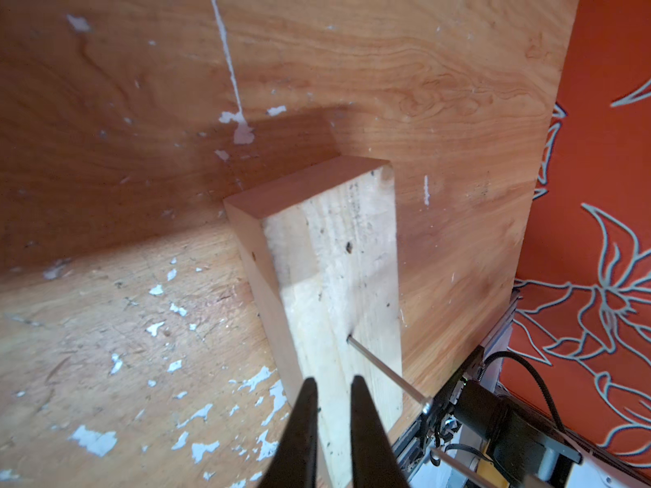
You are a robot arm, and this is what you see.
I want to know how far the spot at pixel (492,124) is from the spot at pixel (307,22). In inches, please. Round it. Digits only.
10
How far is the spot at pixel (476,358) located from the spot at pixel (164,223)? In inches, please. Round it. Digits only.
21
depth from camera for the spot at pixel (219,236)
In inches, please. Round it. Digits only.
5
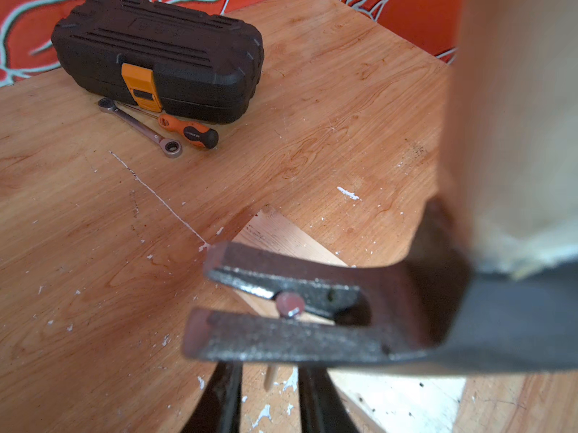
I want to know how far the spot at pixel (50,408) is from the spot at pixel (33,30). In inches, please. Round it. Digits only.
17
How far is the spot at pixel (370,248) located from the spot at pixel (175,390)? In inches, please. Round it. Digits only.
9
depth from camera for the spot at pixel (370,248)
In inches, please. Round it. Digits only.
11
